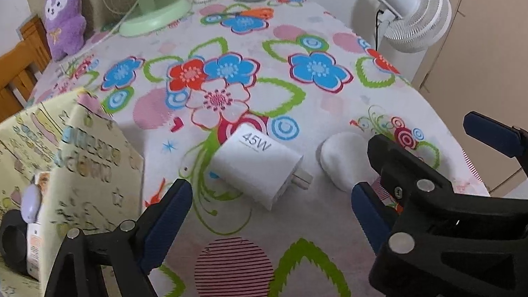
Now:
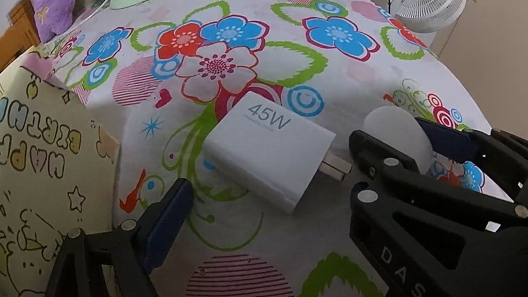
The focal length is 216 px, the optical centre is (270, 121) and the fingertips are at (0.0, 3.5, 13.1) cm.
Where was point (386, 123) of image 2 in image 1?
[340, 147]
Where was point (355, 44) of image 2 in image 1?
[331, 77]
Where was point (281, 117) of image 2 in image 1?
[265, 143]
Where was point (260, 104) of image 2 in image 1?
[251, 133]
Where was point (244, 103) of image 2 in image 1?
[239, 132]
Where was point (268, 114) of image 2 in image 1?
[255, 140]
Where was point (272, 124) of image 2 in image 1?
[258, 147]
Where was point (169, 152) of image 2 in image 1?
[184, 166]
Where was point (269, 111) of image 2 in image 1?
[257, 138]
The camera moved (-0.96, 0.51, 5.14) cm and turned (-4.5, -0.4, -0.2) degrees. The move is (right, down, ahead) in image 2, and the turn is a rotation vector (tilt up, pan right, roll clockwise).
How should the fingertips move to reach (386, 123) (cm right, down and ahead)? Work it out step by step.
In image 1: (340, 147)
Lens distortion: too large to triangulate
Estimated depth ≈ 12.0 cm
Right of the camera ≈ 7.2 cm
Down from the camera ≈ 0.1 cm
From the fingertips = (right, down, depth) - fingertips = (7.2, 0.1, 12.0) - (0.0, 3.5, 13.1) = (7.2, -3.4, -1.1) cm
Is that point where the fingertips would close? no
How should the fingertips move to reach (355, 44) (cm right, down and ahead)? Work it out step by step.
In image 1: (331, 77)
Lens distortion: too large to triangulate
Estimated depth ≈ 19.5 cm
Right of the camera ≈ 8.5 cm
Down from the camera ≈ -7.8 cm
From the fingertips = (right, down, depth) - fingertips = (8.5, -7.8, 19.5) - (0.0, 3.5, 13.1) = (8.5, -11.3, 6.4) cm
Is that point where the fingertips would close? no
